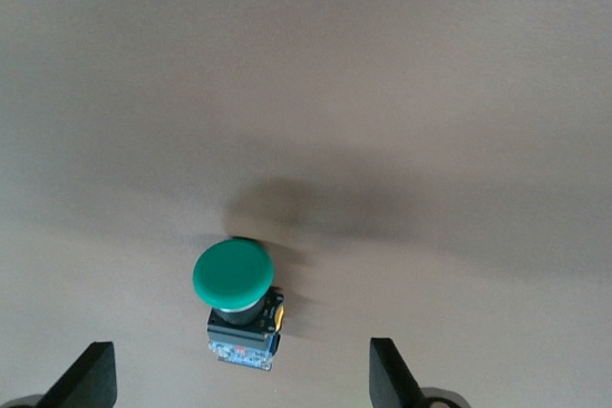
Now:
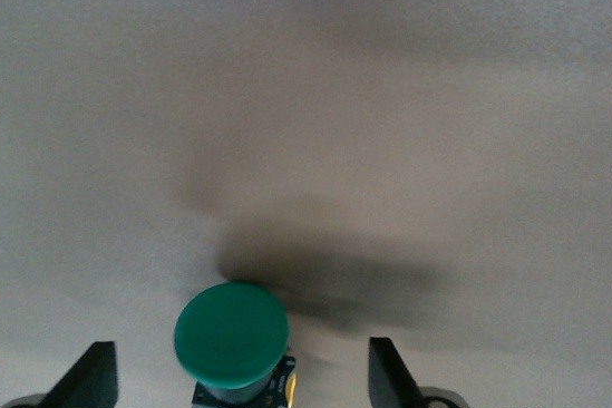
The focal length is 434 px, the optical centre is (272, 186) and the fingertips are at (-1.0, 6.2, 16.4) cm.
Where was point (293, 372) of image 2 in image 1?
[282, 305]
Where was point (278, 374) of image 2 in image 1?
[270, 305]
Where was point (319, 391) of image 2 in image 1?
[305, 321]
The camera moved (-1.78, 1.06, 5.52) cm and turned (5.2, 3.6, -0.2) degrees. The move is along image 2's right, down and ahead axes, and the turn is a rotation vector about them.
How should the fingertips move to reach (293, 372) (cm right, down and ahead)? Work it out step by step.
Match in image 1: (282, 305)
Lens distortion: small
Corrected for the turn = (282, 305) rotated by (-5.2, -3.6, 0.2) degrees = (254, 349)
Disparity in x = 254 - 293 = -39 px
Pixels from centre = 254 - 272 = -18 px
Depth = (focal length * move right - pixels from centre * move ahead) / disparity = (434 * (-1.78) - (-18) * 5.52) / (-39) = (-772.52 - (-99.36)) / (-39) = -673.16 / (-39) = 17.3 cm
Right of the camera = (x - centre x) * depth / focal length = (293 - 272) * 17.3 / 434 = 0.8 cm
Down from the camera = (y - centre y) * depth / focal length = (372 - 186) * 17.3 / 434 = 7.4 cm
Offset = (right, down, depth) - fingertips = (0.8, 7.4, 17.3) - (-1.0, 6.2, 16.4) = (1.8, 1.2, 0.9) cm
Between the fingers? maybe
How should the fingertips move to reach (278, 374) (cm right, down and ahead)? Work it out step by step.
Match in image 1: (270, 305)
Lens distortion: small
Corrected for the turn = (270, 305) rotated by (-5.2, -3.6, 0.2) degrees = (242, 349)
Disparity in x = 242 - 278 = -36 px
Pixels from centre = 242 - 272 = -30 px
Depth = (focal length * move right - pixels from centre * move ahead) / disparity = (434 * (-1.78) - (-30) * 5.52) / (-36) = (-772.52 - (-165.6)) / (-36) = -606.92 / (-36) = 16.9 cm
Right of the camera = (x - centre x) * depth / focal length = (278 - 272) * 16.9 / 434 = 0.2 cm
Down from the camera = (y - centre y) * depth / focal length = (374 - 186) * 16.9 / 434 = 7.3 cm
Offset = (right, down, depth) - fingertips = (0.2, 7.3, 16.9) - (-1.0, 6.2, 16.4) = (1.2, 1.1, 0.5) cm
Between the fingers? maybe
